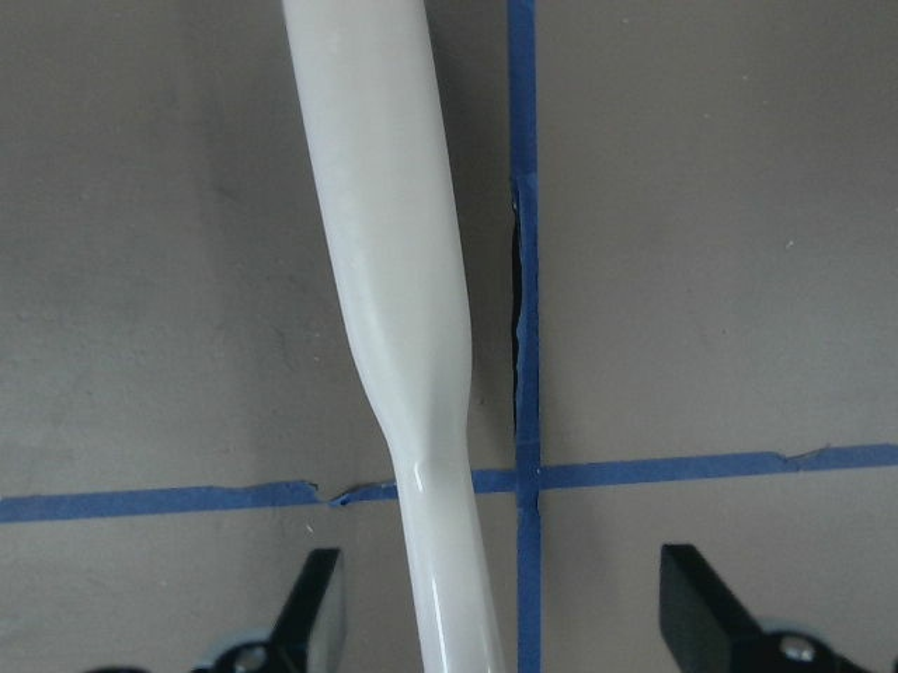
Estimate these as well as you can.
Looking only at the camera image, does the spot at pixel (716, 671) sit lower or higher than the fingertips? lower
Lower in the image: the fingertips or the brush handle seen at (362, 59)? the fingertips
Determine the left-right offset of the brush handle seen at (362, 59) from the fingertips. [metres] left by 0.036 metres
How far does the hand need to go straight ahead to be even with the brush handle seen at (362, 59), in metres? 0.029 metres
